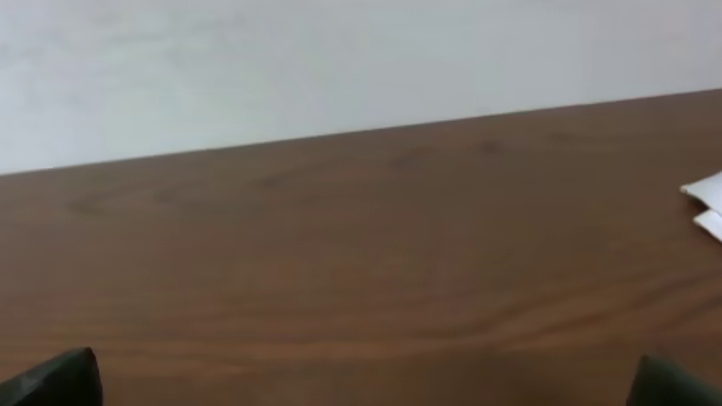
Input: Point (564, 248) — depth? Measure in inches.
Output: It's 15.4 inches away.
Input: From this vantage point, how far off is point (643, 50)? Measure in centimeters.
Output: It's 54.5 centimeters away.
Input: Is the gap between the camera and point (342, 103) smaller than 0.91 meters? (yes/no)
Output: Yes.
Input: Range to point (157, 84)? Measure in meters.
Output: I'd say 0.600 meters.
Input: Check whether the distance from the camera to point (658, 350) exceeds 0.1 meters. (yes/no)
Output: Yes.
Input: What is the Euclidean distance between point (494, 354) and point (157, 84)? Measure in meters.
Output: Somewhere around 0.473 meters.
